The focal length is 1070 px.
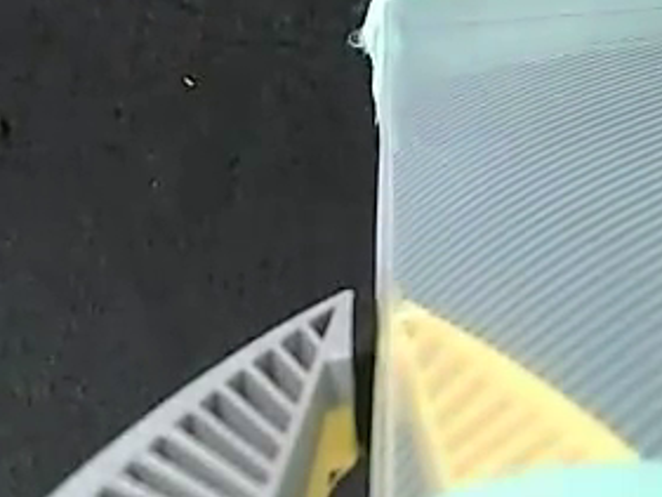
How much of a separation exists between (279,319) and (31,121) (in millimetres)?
66

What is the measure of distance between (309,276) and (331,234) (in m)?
0.010

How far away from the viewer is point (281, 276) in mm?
230

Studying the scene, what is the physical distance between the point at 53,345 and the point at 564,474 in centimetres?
15.9

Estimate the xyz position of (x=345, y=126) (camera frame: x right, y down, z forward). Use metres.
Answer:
(0.003, -0.026, 0.222)

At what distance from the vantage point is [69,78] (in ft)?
0.736

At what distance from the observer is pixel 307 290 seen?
23.0cm

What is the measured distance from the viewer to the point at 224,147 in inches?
8.85

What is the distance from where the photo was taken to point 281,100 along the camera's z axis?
0.222 m

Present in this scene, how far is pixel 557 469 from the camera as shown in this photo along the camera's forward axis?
98 mm

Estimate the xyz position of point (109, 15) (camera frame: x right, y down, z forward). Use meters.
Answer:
(-0.045, -0.048, 0.221)

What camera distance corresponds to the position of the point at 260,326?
23.3 cm

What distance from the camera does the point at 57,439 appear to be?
9.45 inches

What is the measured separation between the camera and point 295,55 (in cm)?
22.0

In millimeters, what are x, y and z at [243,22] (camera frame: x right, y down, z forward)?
(-18, -47, 219)

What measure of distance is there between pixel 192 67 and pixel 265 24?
1.8 centimetres
